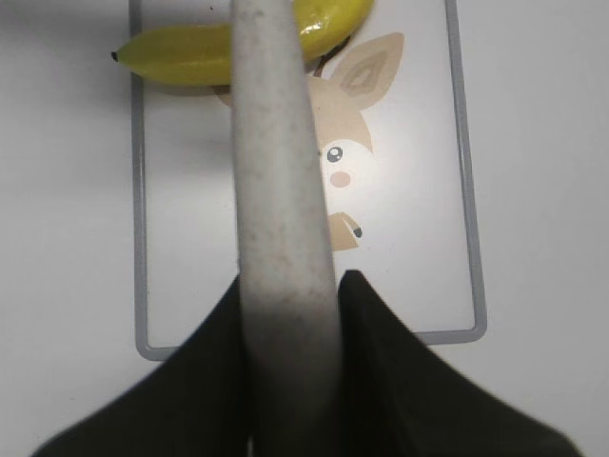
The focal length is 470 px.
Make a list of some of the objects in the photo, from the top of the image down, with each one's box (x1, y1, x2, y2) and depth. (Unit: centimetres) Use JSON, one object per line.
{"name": "yellow banana", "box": [112, 0, 373, 86], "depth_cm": 28.6}
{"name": "white tray", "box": [129, 0, 486, 360], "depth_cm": 31.5}

